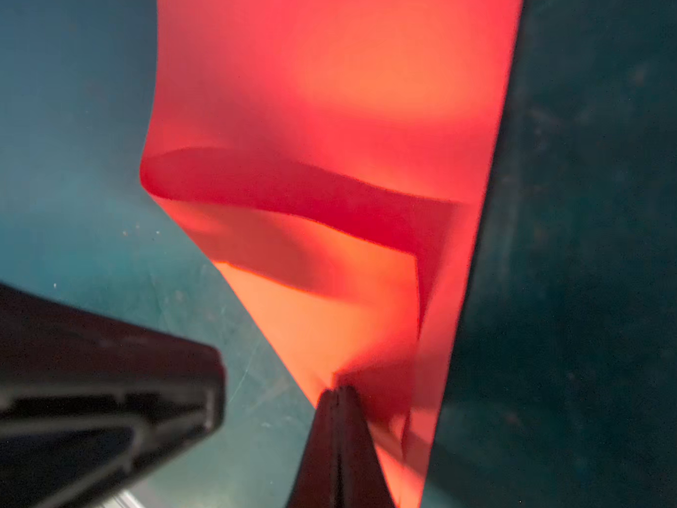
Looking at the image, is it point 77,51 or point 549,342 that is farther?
point 77,51

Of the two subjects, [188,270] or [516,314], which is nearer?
[516,314]

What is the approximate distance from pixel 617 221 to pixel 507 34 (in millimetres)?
36

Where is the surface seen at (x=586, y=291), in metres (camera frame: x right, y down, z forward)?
(0.046, 0.006, 0.064)

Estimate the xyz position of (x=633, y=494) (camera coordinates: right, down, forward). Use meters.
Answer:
(0.058, 0.044, 0.071)

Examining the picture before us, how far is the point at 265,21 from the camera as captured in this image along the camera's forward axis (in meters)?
0.076

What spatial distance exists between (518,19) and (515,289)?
47 mm

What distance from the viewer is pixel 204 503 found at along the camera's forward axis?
0.165 meters

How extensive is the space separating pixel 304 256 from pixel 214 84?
5.2 centimetres

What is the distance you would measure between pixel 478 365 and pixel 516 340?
10 mm

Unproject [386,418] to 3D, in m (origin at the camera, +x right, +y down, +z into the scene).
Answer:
(0.013, 0.041, 0.094)

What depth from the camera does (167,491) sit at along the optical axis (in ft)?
0.601

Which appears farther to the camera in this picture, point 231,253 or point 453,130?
point 231,253

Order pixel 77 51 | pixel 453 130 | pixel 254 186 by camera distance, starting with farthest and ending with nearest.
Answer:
pixel 77 51 → pixel 254 186 → pixel 453 130

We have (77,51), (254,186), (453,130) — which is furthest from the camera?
(77,51)

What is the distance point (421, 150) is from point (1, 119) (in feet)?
0.737

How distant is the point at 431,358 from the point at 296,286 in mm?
40

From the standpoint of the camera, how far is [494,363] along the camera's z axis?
7.6 centimetres

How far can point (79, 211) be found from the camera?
0.492 feet

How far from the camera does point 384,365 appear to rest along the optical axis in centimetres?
8.9

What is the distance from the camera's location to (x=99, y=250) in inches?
5.92

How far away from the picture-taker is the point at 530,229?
6.5cm

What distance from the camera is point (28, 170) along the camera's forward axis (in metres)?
0.166
